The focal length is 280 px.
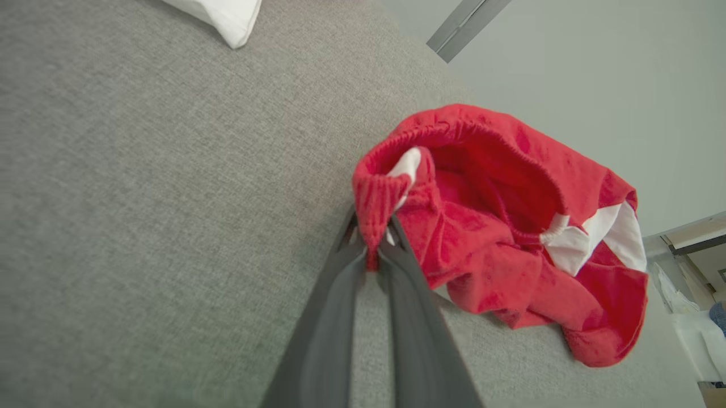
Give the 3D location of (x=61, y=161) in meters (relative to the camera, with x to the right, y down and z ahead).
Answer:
(-0.110, -0.011, 0.094)

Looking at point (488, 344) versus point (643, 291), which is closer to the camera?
point (488, 344)

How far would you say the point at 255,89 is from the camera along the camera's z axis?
15.0 cm

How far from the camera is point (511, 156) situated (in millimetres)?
156

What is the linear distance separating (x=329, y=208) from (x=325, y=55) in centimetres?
12.1

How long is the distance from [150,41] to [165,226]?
96 mm

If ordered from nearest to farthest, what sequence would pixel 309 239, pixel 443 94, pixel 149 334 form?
pixel 149 334 → pixel 309 239 → pixel 443 94

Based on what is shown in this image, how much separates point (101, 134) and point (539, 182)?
0.218 metres

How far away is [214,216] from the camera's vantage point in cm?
11.4

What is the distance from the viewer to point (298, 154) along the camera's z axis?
5.79 inches

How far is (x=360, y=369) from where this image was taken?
0.395ft

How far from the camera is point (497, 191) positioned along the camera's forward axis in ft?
0.572

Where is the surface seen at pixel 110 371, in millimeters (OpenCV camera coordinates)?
(-81, 57, 82)

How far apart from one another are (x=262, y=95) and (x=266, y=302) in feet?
0.355

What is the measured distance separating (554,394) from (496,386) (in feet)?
0.202

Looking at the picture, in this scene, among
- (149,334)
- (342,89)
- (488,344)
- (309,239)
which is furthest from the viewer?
(342,89)

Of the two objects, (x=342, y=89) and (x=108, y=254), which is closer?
(x=108, y=254)

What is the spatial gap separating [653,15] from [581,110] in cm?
22.7

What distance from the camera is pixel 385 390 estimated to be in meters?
0.123

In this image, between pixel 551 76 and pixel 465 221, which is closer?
pixel 465 221

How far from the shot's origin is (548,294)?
0.177m

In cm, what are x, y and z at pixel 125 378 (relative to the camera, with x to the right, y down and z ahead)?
(-7.7, 6.0, 8.3)

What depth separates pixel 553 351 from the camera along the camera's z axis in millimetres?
192
